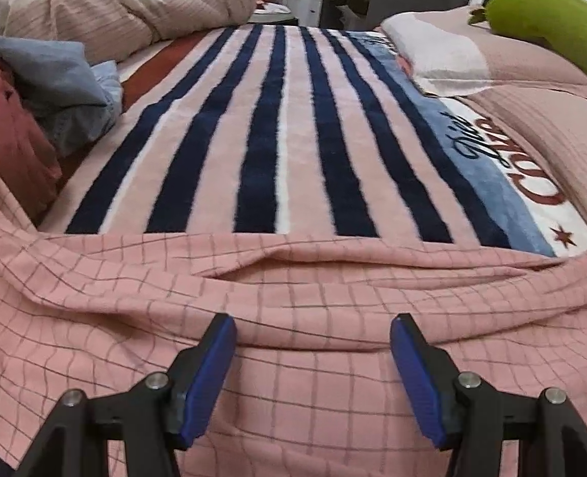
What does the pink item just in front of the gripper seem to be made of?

It seems to be made of soft woven fabric.

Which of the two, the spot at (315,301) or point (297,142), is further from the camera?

Point (297,142)

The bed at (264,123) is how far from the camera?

334 mm

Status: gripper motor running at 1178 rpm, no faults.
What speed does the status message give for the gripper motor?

The gripper motor is running at 1178 rpm.

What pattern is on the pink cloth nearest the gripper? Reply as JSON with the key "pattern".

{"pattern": "grid of thin dark lines"}

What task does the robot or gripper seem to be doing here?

It seems to be handling or straightening the bedding on a bed.

